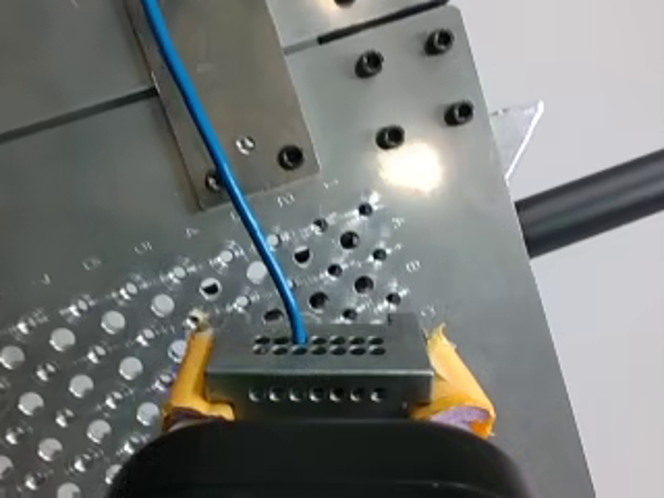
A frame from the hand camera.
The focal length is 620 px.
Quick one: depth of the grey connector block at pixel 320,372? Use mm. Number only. 111
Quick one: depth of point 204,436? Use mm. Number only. 81
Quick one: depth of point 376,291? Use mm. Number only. 261
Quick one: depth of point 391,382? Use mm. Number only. 111
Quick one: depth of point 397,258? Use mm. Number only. 262
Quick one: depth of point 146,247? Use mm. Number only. 244
